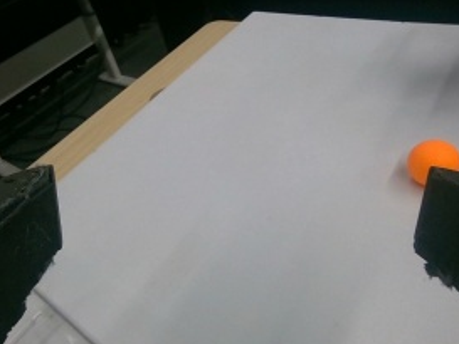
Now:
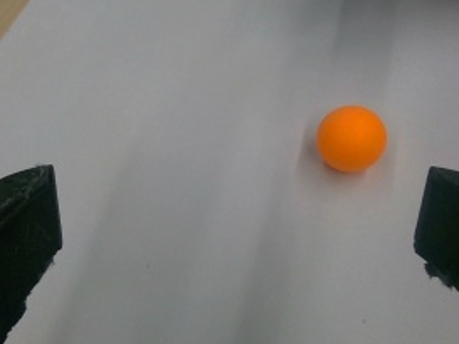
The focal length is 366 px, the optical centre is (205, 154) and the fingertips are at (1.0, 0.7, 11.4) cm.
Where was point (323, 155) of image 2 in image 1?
[411, 173]
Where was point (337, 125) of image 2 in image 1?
[422, 151]
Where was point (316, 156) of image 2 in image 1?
[406, 174]
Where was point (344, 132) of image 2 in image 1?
[427, 157]
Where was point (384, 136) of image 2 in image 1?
out of view
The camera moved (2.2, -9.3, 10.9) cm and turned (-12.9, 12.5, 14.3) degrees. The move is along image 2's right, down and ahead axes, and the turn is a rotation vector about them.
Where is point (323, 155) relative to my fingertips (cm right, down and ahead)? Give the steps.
In image 1: (411, 173)
Lens distortion: small
Without the rotation = (411, 173) rotated by (12.9, -12.5, -14.3) degrees = (309, 53)
Disparity in y = 53 - 155 = -102 px
Pixels from centre = 53 - 154 = -101 px
Depth = (focal length × move down - pixels from centre × move ahead) / disparity = (366 × (-9.3) - (-101) × 10.9) / (-102) = (-3403.8 - (-1100.9)) / (-102) = -2302.9 / (-102) = 22.6 cm
Right of the camera = (x - centre x) × depth / focal length = (323 - 205) × 22.6 / 366 = 7.3 cm
Down from the camera = (y - centre y) × depth / focal length = (155 - 154) × 22.6 / 366 = 0.1 cm
From the fingertips = (right, down, depth) - fingertips = (7.3, 0.1, 22.6) - (1.0, 0.7, 11.4) = (6.3, -0.6, 11.2) cm
Is that point where the fingertips would close? no
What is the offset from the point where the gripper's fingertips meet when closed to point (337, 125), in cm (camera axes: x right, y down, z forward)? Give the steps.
In image 1: (422, 151)
Lens distortion: small
Without the rotation = (422, 151) rotated by (12.9, -12.5, -14.3) degrees = (315, 30)
Disparity in y = 30 - 125 = -95 px
Pixels from centre = 30 - 154 = -124 px
Depth = (focal length × move down - pixels from centre × move ahead) / disparity = (366 × (-9.3) - (-124) × 10.9) / (-95) = (-3403.8 - (-1351.6)) / (-95) = -2052.2 / (-95) = 21.6 cm
Right of the camera = (x - centre x) × depth / focal length = (337 - 205) × 21.6 / 366 = 7.8 cm
Down from the camera = (y - centre y) × depth / focal length = (125 - 154) × 21.6 / 366 = -1.7 cm
From the fingertips = (right, down, depth) - fingertips = (7.8, -1.7, 21.6) - (1.0, 0.7, 11.4) = (6.8, -2.4, 10.2) cm
Is that point where the fingertips would close? no
